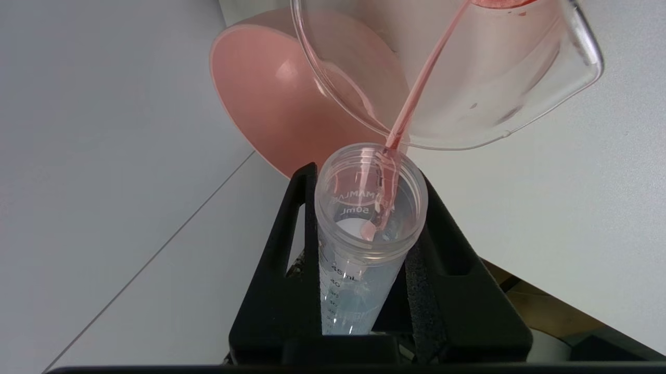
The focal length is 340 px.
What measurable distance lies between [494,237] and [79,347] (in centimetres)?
43.3

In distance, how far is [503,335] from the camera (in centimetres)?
6.4

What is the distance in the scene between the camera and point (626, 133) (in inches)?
7.24

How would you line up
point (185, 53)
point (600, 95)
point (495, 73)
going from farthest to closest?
1. point (185, 53)
2. point (495, 73)
3. point (600, 95)

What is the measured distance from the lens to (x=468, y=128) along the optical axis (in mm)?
244

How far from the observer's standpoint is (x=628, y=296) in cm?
27.7

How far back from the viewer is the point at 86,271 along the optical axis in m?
0.305

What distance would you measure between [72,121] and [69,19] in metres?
0.067

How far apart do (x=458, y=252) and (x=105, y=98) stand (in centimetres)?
26.8

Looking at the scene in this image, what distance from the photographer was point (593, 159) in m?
0.206

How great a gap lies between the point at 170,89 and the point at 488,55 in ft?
0.821

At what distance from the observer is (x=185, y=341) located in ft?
1.708

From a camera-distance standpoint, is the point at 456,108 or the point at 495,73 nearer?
the point at 495,73

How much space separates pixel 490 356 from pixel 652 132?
190 mm

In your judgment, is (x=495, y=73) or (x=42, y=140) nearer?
(x=495, y=73)

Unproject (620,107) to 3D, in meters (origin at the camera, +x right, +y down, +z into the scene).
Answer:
(0.154, -0.041, 0.176)

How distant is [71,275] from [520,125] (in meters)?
0.380

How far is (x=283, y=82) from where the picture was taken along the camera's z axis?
272 mm

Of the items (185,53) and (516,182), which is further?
(185,53)

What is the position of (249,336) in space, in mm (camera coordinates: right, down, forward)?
(-16, 30, 66)

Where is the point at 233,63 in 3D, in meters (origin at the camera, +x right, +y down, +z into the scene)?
(-0.068, -0.085, 0.236)

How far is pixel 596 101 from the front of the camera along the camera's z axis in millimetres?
181

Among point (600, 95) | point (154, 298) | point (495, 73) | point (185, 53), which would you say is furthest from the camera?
point (154, 298)
